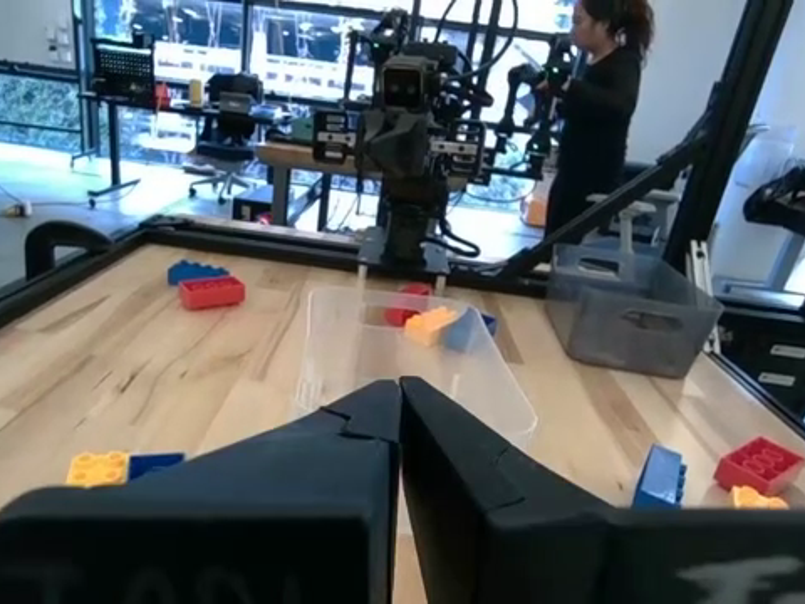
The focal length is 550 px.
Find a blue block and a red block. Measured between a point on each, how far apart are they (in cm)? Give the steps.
Blue block: at (659, 492), depth ≈ 35.4 cm
Red block: at (763, 467), depth ≈ 39.5 cm
Offset across the image ≈ 10.1 cm
Depth offset = 39.5 - 35.4 = 4.1 cm
Distance = √(offset across the image² + depth offset²) = √(10.1² + 4.1²) = 10.9 cm
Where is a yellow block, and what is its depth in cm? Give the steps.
Pixel: (96, 468)
Edges: (69, 468), (126, 468)
Apparent span = 126 - 69 = 57 px
Actual span ≈ 3.2 cm
Distance = focal length × actual span / apparent span = 550 × 3.2 / 57 = 30.9 cm
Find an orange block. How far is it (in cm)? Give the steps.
Pixel: (425, 328)
Edges: (414, 340), (442, 307)
Apparent span = √((442 - 414)² + (340 - 307)²) = 43 px
Actual span ≈ 4.9 cm
Distance = focal length × actual span / apparent span = 550 × 4.9 / 43 = 62.7 cm
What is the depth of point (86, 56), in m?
4.157
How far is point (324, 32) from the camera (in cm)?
394.4
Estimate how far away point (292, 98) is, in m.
4.110
